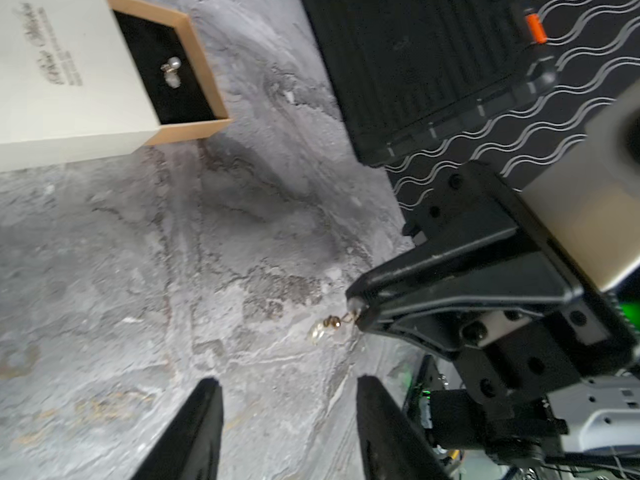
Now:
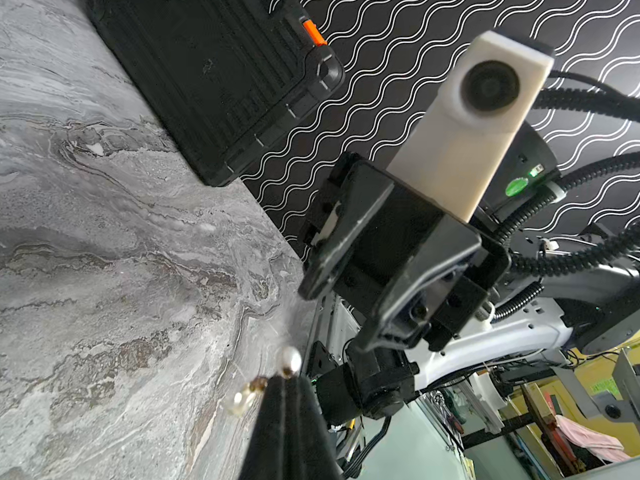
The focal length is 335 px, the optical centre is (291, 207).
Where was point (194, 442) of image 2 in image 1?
[330, 393]
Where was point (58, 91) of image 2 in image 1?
[270, 36]
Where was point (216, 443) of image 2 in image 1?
[344, 404]
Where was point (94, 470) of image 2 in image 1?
[264, 374]
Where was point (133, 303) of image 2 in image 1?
[300, 243]
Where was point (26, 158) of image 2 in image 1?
[247, 86]
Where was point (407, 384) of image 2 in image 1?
[550, 442]
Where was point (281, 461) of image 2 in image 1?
on the gripper
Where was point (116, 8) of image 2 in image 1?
out of view
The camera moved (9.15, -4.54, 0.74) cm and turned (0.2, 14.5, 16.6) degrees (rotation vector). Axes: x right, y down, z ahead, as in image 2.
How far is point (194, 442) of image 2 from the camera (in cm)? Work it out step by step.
In image 1: (330, 393)
Lens distortion: small, but non-square pixels can throw off triangulation
Depth ≈ 30.8 cm
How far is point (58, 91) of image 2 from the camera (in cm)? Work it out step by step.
In image 1: (270, 36)
Lens distortion: small, but non-square pixels can throw off triangulation
Depth ≈ 41.3 cm
